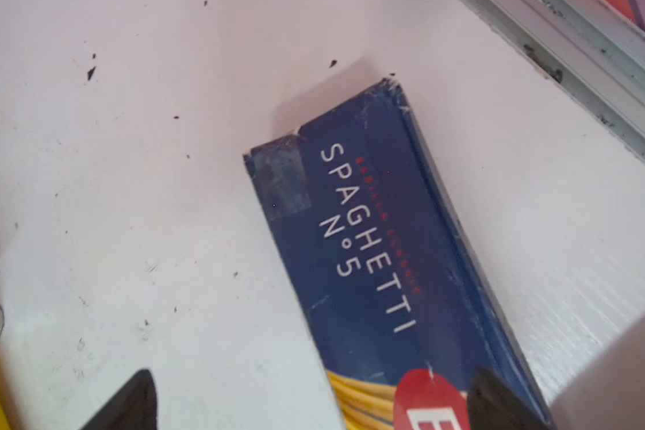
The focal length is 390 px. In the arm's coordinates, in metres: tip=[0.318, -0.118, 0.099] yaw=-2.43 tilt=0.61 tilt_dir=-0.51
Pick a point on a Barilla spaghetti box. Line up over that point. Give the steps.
Barilla spaghetti box: pixel (406, 327)
Spot straight below the gripper: (332, 329)
Gap right in the picture: about 0.027 m
Gap up in the picture: about 0.002 m
Picture right, in the arm's axes = (cos(yaw), sin(yaw)) = (cos(-2.43), sin(-2.43)) = (-0.757, -0.653)
Picture up, in the arm's axes = (-sin(yaw), cos(yaw)) = (0.653, -0.757)
Move = gap right * picture right + gap up * picture up = 0.027 * (-0.757, -0.653) + 0.002 * (0.653, -0.757) = (-0.019, -0.019) m
Target = tip + move = (0.318, -0.118) + (-0.019, -0.019) = (0.299, -0.137) m
Distance to move = sqrt((-0.019)^2 + (-0.019)^2) = 0.027 m
Lined up before moving (within 0.02 m)? 0.027 >= 0.02, so no
